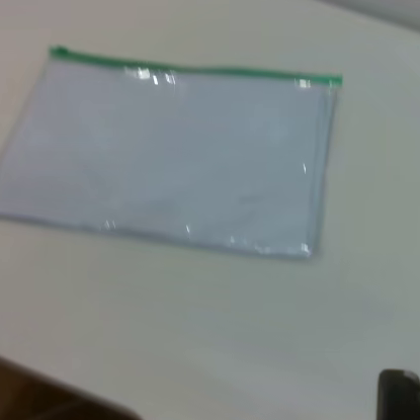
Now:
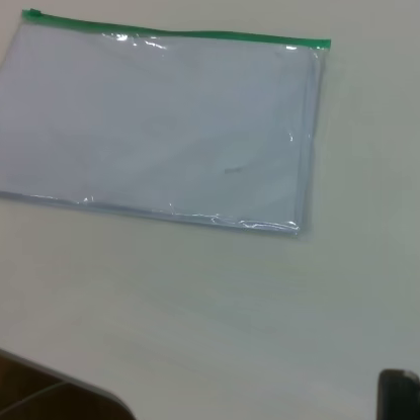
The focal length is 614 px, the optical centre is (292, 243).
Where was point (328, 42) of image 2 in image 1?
[340, 79]
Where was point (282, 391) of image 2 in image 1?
[292, 409]
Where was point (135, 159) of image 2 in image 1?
[154, 187]
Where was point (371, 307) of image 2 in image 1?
[379, 329]
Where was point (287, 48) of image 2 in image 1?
[301, 84]
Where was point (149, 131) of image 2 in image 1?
[168, 160]
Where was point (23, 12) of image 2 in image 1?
[51, 50]
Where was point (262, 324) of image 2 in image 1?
[273, 344]
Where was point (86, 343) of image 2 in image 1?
[105, 360]
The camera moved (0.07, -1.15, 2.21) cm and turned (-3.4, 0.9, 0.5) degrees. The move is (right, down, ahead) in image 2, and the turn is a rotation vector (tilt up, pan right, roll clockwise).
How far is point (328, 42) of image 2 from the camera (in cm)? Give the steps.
Match in image 1: (340, 79)
Lens distortion: small
With the camera's turn undone = (340, 79) rotated by (3.4, -0.9, -0.5) degrees = (329, 39)
Parallax in y = 39 - 42 = -3 px, too small to triangulate
Depth by eye: about 66.0 cm
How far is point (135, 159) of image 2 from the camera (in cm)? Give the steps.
Match in image 1: (154, 187)
Lens distortion: small
With the camera's turn undone = (154, 187) rotated by (3.4, -0.9, -0.5) degrees = (142, 151)
Parallax in y = 151 - 159 = -8 px, too small to triangulate
Depth by eye: about 56.1 cm
